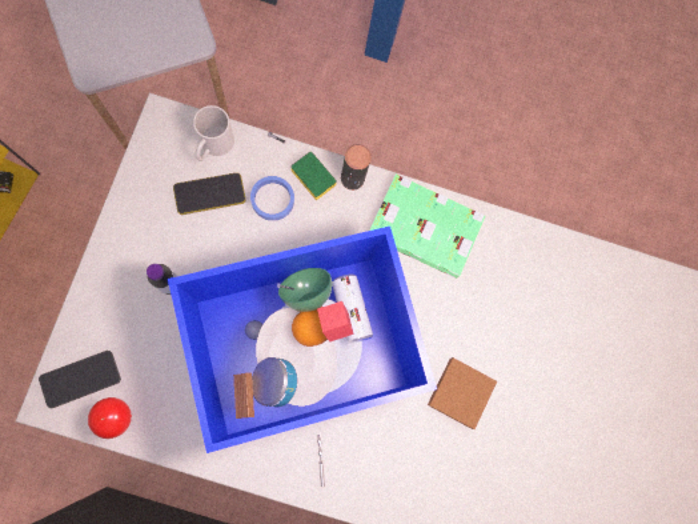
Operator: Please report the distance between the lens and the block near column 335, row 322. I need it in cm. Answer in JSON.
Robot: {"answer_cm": 107.8}
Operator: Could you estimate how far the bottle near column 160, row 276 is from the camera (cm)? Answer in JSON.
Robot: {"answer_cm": 111.8}
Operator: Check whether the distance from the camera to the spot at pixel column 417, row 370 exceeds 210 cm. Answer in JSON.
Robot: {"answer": false}
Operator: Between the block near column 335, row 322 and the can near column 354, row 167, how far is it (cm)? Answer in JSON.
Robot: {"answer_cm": 31.8}
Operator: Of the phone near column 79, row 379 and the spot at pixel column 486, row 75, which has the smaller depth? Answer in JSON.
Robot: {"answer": "phone near column 79, row 379"}
